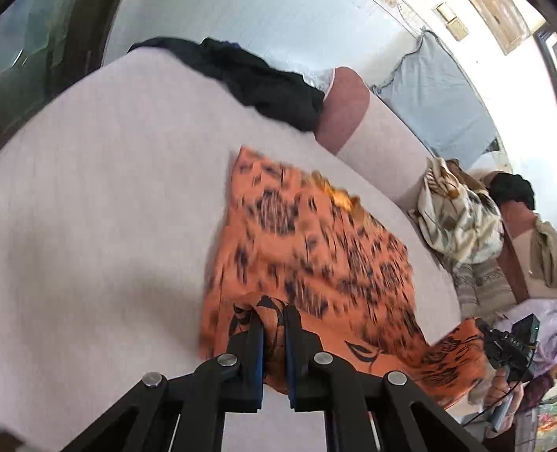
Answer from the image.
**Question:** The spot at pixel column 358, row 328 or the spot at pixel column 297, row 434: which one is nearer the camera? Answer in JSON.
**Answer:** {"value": "spot at pixel column 297, row 434"}

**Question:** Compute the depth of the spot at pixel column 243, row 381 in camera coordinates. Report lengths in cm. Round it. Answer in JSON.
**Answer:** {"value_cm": 6}

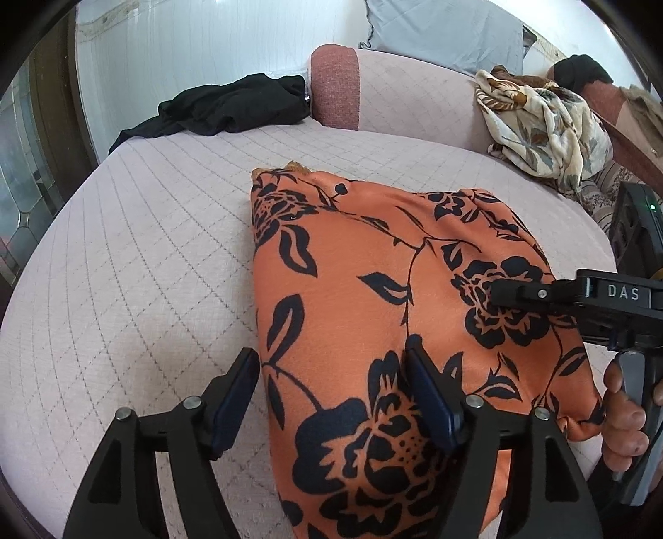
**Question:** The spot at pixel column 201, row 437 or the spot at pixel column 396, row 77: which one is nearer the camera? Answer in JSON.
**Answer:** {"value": "spot at pixel column 201, row 437"}

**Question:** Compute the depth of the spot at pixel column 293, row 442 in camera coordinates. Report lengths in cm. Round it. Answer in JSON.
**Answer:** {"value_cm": 8}

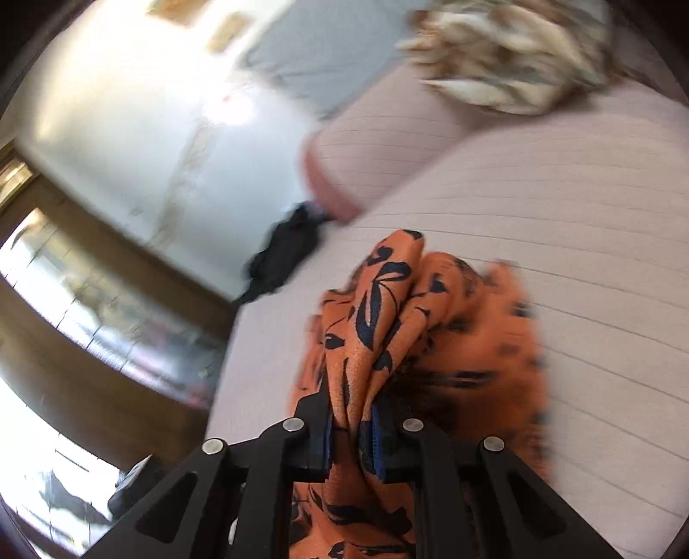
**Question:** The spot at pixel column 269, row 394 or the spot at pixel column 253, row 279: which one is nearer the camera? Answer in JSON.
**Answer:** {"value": "spot at pixel column 269, row 394"}

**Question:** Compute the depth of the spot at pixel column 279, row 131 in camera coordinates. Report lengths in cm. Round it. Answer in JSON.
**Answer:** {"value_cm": 72}

